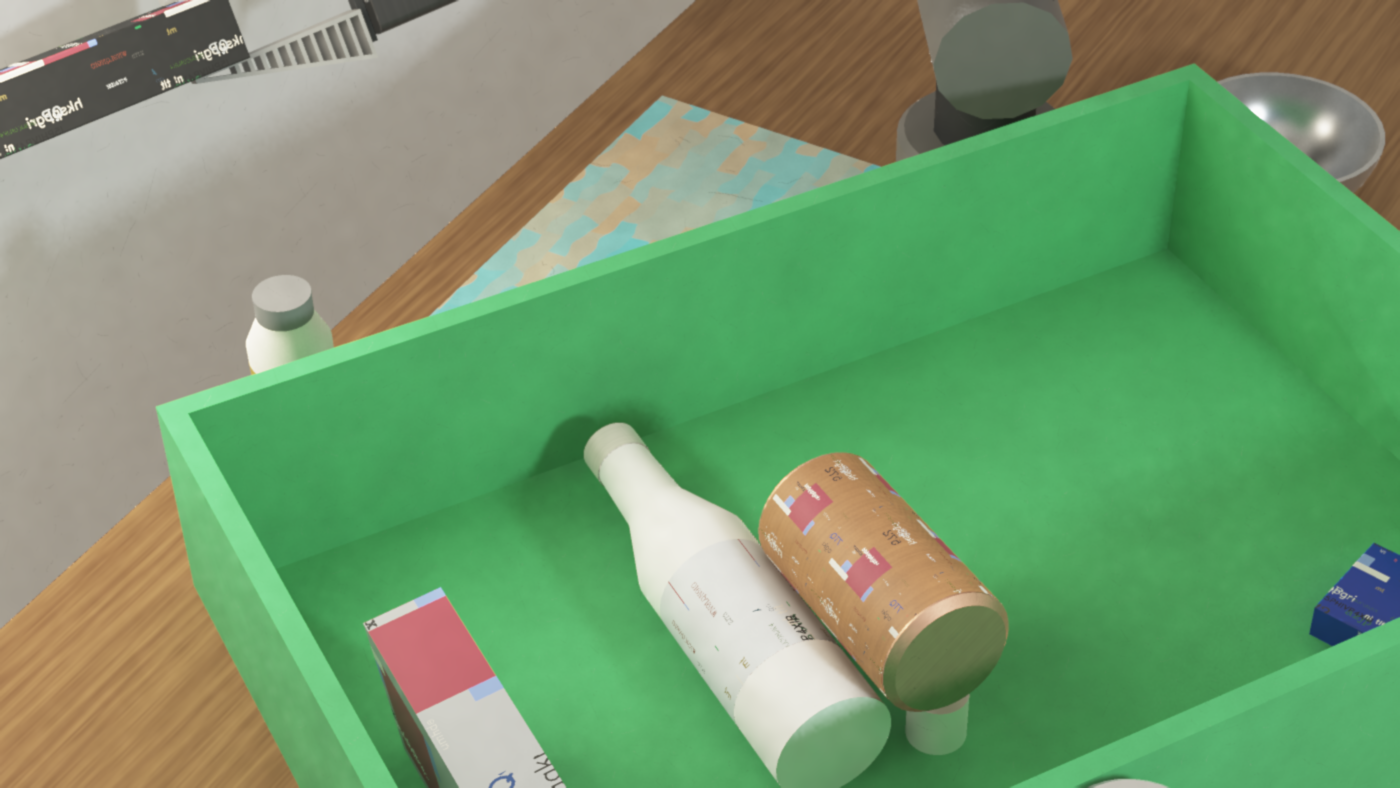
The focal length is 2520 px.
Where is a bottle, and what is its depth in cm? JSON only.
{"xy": [742, 624], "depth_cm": 116.0}
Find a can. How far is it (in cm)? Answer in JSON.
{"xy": [883, 582], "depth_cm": 111.8}
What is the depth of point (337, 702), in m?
1.048
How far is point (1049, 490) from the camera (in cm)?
130.8
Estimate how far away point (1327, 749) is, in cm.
108.8
